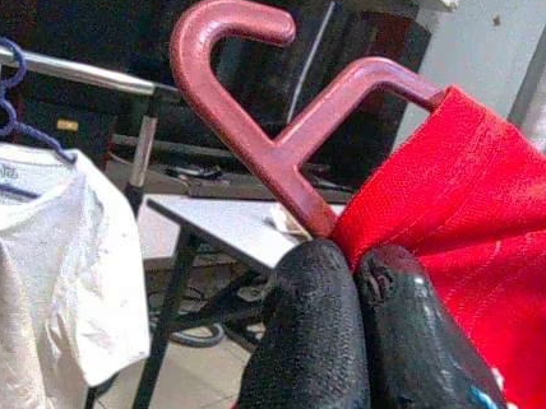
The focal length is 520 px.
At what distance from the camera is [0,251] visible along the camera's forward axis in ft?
1.729

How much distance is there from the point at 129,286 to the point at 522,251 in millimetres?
596

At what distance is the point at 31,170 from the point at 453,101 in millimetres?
611

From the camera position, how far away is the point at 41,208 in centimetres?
62.4

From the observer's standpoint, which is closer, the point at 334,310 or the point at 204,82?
the point at 334,310

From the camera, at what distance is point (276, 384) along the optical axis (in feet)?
0.200

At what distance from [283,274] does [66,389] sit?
634 mm

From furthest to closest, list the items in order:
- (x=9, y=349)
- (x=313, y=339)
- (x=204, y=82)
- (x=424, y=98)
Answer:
(x=9, y=349)
(x=424, y=98)
(x=204, y=82)
(x=313, y=339)

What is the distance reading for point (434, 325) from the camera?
0.067 metres

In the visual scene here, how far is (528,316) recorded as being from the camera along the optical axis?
120 mm

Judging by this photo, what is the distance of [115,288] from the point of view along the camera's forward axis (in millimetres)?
627

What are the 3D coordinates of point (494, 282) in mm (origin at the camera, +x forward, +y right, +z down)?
(114, 51, 18)

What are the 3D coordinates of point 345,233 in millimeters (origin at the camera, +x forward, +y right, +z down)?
(90, 13, 5)

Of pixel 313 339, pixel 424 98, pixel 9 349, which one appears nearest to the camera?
pixel 313 339

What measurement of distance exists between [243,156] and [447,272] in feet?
0.165

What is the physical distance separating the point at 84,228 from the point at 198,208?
32.0 cm

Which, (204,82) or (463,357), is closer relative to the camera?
(463,357)

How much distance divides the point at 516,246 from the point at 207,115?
0.074m

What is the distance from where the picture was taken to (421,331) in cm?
6.6

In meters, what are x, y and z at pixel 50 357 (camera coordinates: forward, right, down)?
(0.607, -0.258, 0.178)

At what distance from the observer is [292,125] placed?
0.343 feet

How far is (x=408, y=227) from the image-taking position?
0.098 meters

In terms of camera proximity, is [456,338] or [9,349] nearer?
[456,338]
